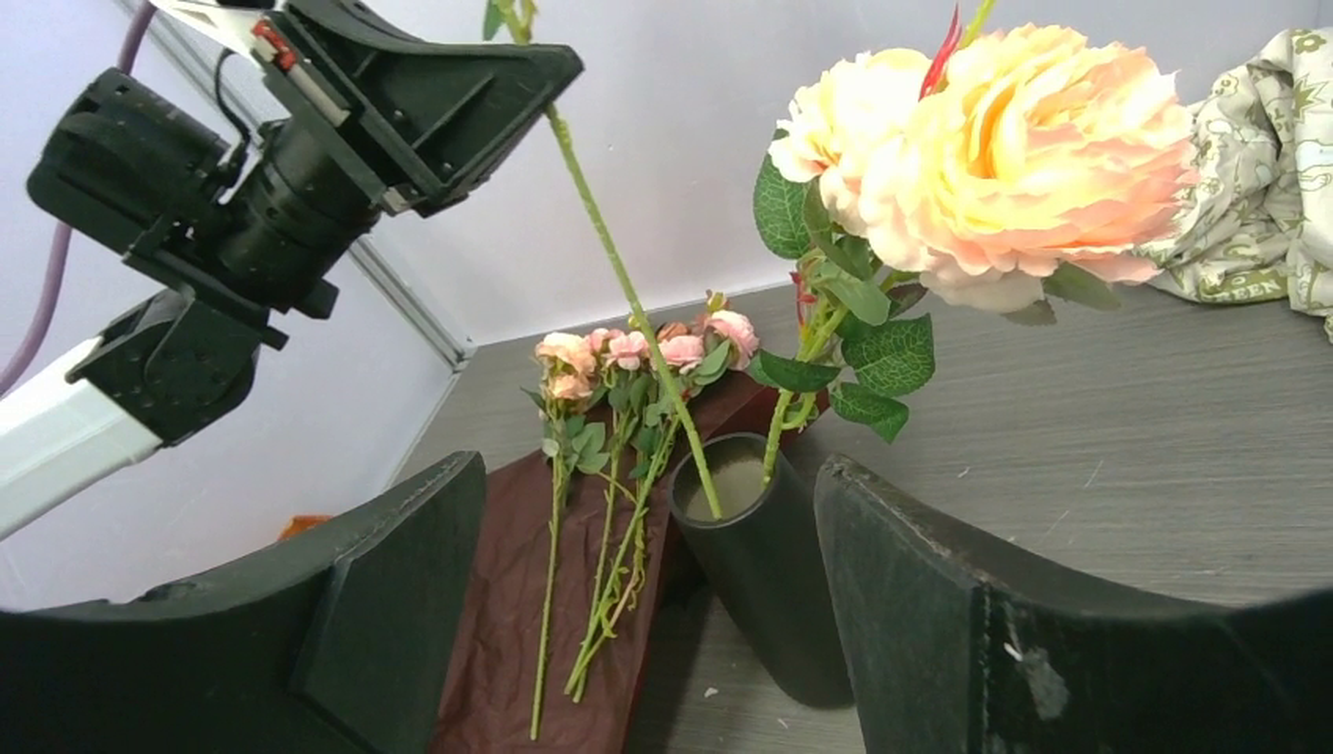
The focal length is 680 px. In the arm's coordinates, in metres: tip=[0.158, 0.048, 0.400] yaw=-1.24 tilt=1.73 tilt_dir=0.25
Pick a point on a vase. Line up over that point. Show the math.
Vase: at (752, 545)
Spot straight below the gripper: below the picture
Offset right in the picture ≈ -0.040 m
Offset up in the picture ≈ 0.126 m
Picture right, in the arm's axes = (cos(yaw), sin(yaw)) = (cos(-1.24), sin(-1.24)) = (0.325, -0.946)
Picture up, in the arm's axes = (-sin(yaw), cos(yaw)) = (0.946, 0.325)
Move = offset right · picture right + offset up · picture up = -0.040 · (0.325, -0.946) + 0.126 · (0.946, 0.325) = (0.106, 0.079) m
Target = tip + move = (0.158, 0.048) + (0.106, 0.079) = (0.264, 0.127) m
Distance to move = √(0.106² + 0.079²) = 0.132 m
Lined up before the move (within 0.02 m)? 0.132 ≥ 0.02, so no
